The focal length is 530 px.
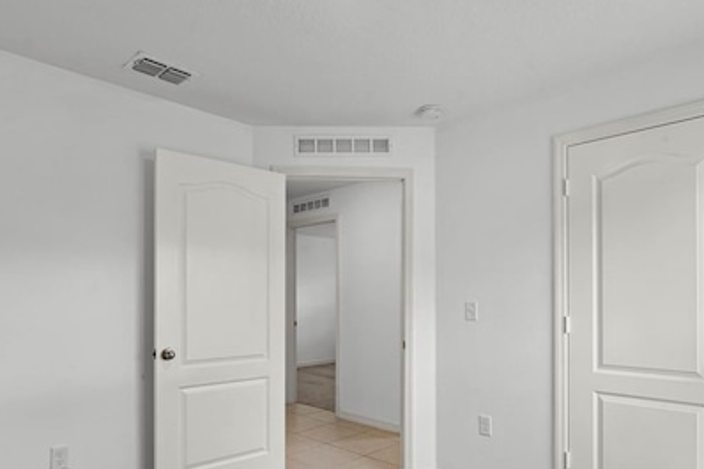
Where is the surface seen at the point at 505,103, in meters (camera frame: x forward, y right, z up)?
(3.27, 0.92, 0.78)

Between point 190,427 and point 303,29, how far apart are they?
2.19 m

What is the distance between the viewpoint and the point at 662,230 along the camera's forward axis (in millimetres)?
2546

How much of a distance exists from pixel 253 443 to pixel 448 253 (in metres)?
1.74

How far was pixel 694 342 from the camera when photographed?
2.41 meters

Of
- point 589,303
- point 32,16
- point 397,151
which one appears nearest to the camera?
point 32,16

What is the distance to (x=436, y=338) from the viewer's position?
140 inches

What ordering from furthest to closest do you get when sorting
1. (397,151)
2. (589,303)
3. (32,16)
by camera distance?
1. (397,151)
2. (589,303)
3. (32,16)

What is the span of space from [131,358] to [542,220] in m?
2.45

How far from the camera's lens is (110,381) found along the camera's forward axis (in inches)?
111

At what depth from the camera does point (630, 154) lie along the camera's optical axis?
2.71 meters

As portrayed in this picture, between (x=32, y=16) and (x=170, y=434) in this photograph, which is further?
(x=170, y=434)

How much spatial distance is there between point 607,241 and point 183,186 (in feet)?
7.65

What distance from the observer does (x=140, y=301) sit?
2998 millimetres

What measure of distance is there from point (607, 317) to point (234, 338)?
2122 millimetres

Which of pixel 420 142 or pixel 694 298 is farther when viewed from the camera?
pixel 420 142

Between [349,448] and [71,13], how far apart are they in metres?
3.49

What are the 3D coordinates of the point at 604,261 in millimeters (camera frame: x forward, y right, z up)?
(2751, 1320, -146)

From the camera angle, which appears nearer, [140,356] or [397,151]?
[140,356]

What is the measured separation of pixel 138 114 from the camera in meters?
3.10

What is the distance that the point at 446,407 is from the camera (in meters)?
3.44

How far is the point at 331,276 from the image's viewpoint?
10.1m

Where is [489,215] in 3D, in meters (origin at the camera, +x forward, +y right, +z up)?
(3.32, 0.86, 0.11)
